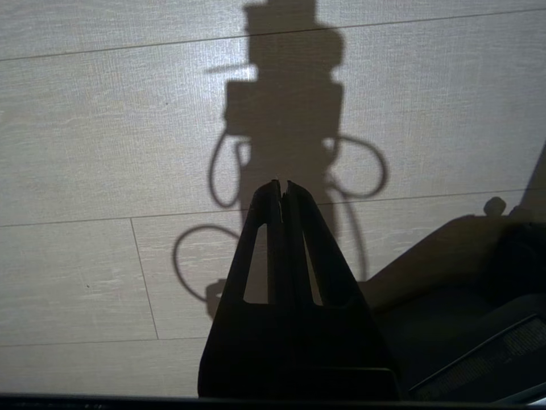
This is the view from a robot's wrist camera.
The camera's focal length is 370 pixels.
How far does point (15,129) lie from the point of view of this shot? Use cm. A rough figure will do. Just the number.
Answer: 41
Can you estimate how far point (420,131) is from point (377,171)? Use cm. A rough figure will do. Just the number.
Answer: 6
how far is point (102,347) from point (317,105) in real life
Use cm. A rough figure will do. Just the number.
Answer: 45
